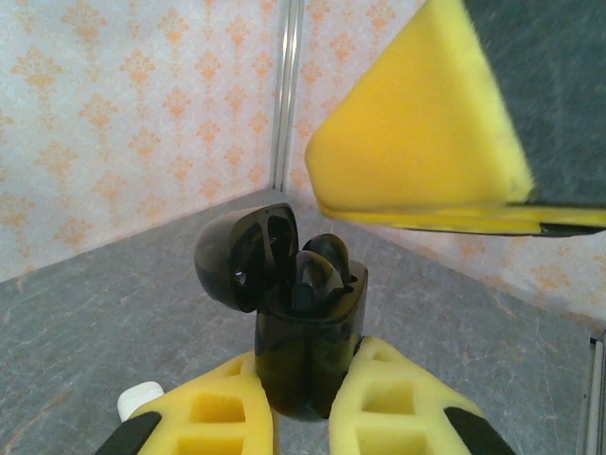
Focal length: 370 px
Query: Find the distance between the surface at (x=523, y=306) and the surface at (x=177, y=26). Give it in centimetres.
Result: 75.0 cm.
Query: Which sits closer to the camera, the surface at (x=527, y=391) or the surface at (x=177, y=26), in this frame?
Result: The surface at (x=527, y=391).
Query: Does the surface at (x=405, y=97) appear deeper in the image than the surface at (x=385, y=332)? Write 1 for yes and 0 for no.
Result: 0
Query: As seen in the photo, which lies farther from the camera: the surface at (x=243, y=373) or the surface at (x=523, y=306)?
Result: The surface at (x=523, y=306).
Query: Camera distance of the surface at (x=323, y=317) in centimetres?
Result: 7.0 cm.
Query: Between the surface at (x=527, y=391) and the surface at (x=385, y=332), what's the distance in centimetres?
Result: 18.8 cm.
